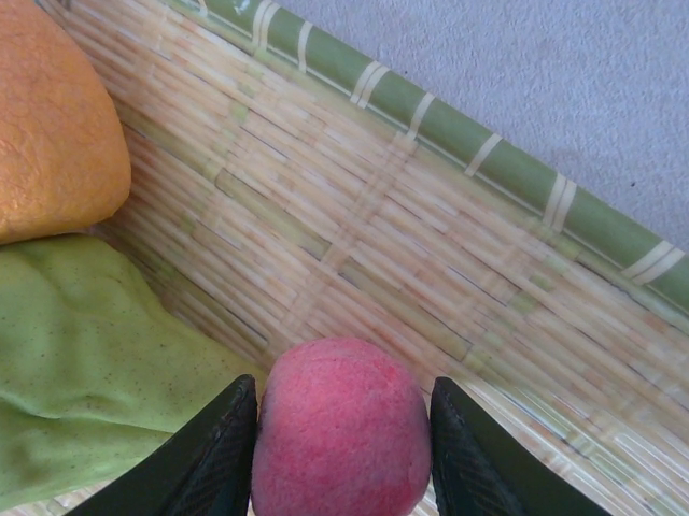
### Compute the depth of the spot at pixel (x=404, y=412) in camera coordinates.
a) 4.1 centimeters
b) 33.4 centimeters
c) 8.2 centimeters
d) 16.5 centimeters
c

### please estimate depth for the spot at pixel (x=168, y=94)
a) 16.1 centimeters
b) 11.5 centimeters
b

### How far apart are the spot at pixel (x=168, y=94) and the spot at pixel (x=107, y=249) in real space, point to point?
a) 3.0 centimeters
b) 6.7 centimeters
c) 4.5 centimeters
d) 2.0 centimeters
c

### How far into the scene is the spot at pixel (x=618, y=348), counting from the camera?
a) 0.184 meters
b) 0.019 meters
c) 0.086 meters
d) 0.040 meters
c

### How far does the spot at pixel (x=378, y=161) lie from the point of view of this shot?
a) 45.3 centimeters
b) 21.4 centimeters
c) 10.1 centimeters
c

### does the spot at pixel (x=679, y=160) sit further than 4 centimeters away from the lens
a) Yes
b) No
a

